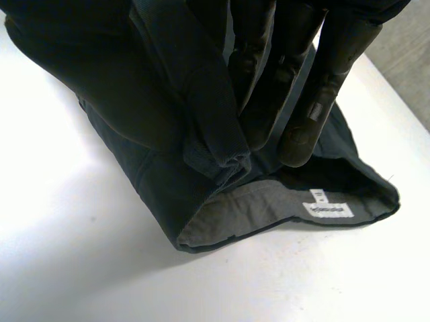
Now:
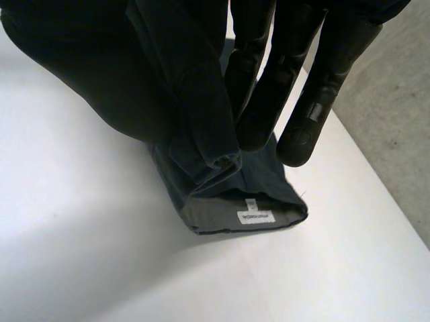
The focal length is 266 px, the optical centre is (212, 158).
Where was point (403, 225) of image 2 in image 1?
out of view
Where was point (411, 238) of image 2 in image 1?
out of view
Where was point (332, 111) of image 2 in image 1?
[392, 88]
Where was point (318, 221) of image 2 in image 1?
[404, 218]
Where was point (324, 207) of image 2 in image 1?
[407, 201]
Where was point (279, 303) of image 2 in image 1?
out of view
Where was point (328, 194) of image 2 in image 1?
[408, 184]
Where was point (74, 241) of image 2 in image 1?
[120, 251]
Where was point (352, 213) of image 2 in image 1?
out of view
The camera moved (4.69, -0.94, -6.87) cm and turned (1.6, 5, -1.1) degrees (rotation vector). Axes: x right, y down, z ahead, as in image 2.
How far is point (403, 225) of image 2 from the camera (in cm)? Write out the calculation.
In image 1: out of view, so can't triangulate
Depth by eye ≈ 62.1 cm
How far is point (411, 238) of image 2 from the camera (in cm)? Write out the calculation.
In image 1: out of view, so can't triangulate
Depth by eye ≈ 60.4 cm
